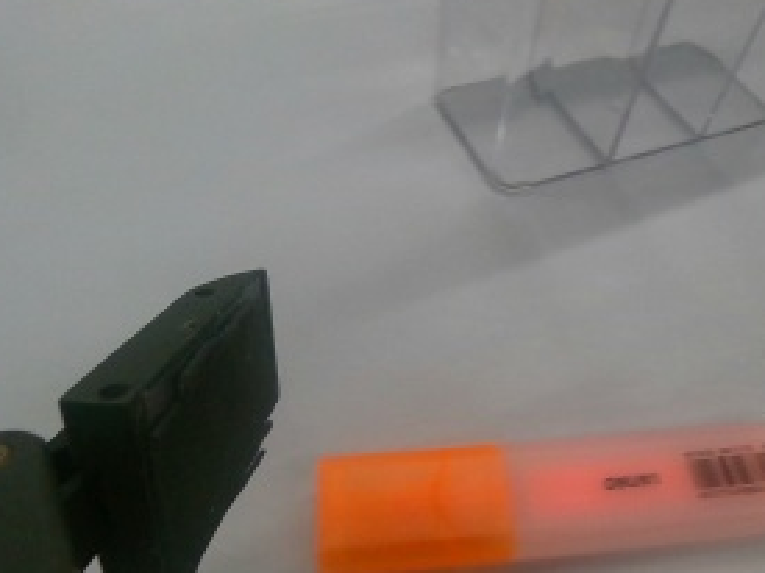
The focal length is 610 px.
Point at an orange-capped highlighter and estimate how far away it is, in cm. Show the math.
Location: (471, 507)
Opposite edges: (573, 440), (582, 551)
Apparent size = sqrt((582 - 573)^2 + (551 - 440)^2) = 111 px
True size ≈ 2.3 cm
Distance = focal length * true size / apparent size = 610 * 2.3 / 111 = 12.6 cm
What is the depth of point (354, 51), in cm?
24.2
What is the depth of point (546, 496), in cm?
12.7
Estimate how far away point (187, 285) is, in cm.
16.9
